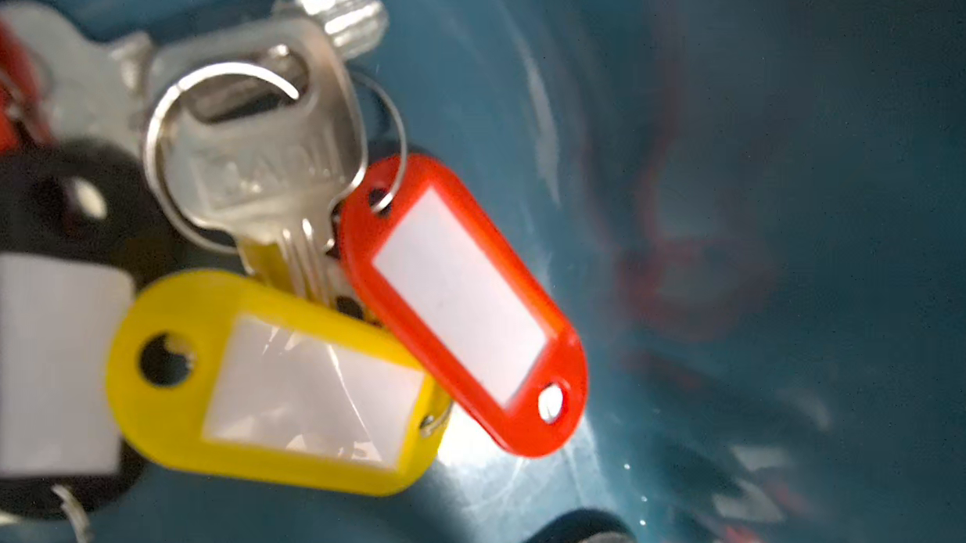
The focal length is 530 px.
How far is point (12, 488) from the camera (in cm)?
6.7
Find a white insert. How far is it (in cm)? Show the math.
Location: (431, 261)
Endpoints: (399, 221), (530, 370)
Apparent span = √((530 - 399)² + (370 - 221)²) = 198 px
Actual span ≈ 2.9 cm
Depth = focal length × actual span / apparent span = 530 × 2.9 / 198 = 7.8 cm
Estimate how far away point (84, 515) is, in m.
0.074
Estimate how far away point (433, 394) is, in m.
0.078
